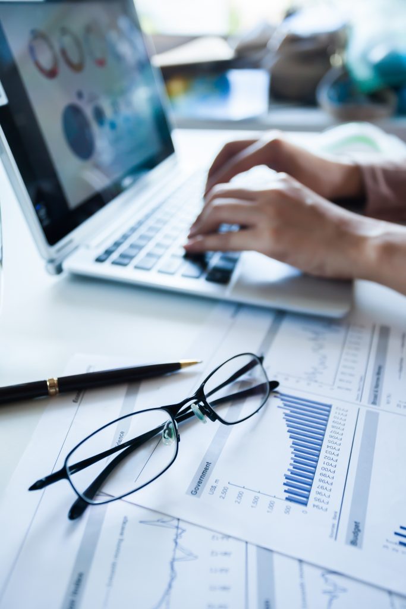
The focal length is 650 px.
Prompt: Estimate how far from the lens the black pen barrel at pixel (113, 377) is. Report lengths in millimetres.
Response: 333 millimetres

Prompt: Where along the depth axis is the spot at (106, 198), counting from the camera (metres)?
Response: 0.466 metres

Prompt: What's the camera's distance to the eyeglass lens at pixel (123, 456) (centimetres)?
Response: 29.8 centimetres

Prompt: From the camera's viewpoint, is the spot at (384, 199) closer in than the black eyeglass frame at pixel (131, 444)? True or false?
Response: False

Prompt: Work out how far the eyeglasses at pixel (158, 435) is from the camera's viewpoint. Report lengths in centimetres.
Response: 30.9 centimetres

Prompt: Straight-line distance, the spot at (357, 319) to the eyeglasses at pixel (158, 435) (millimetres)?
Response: 149 millimetres

